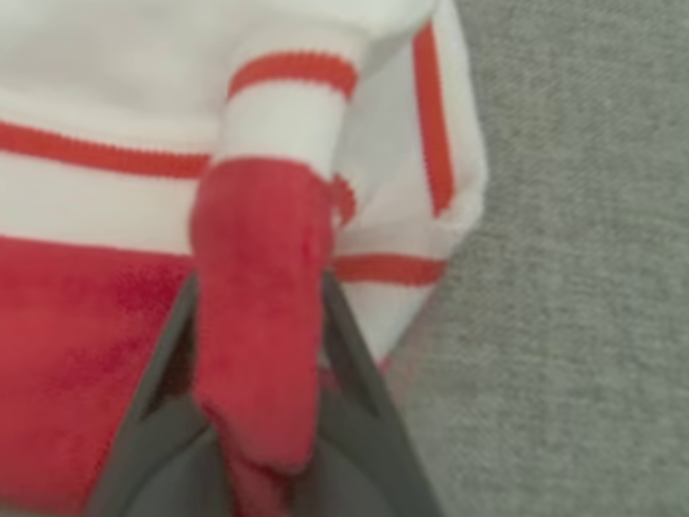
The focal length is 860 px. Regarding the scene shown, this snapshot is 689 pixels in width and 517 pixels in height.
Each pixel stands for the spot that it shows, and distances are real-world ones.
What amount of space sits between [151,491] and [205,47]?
0.054 m

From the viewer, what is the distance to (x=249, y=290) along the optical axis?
0.249ft

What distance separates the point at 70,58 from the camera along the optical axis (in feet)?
0.324

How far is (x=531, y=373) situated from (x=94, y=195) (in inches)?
2.30

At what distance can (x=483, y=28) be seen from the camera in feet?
0.449

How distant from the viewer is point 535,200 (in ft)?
0.407

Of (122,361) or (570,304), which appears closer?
(122,361)

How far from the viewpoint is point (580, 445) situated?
109 mm

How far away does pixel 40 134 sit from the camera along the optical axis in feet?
0.316

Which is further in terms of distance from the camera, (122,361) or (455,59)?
(455,59)

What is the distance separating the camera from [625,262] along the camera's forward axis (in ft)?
0.402

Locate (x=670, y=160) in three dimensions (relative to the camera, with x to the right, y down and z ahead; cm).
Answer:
(4.7, -1.5, 13.3)

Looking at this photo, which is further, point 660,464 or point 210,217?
point 660,464

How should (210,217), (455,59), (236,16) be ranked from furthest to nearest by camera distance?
(455,59)
(236,16)
(210,217)

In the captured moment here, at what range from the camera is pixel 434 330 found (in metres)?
0.112

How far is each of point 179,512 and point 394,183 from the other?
0.053 m

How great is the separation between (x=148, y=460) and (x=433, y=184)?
5.5cm

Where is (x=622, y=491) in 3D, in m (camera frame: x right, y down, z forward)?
(0.032, 0.028, 0.108)

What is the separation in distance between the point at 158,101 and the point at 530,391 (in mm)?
58

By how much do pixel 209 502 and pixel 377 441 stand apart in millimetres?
15

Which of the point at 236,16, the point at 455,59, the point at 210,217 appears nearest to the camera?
the point at 210,217

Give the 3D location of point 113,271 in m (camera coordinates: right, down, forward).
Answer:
(-0.026, 0.002, 0.095)

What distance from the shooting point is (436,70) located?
118 millimetres
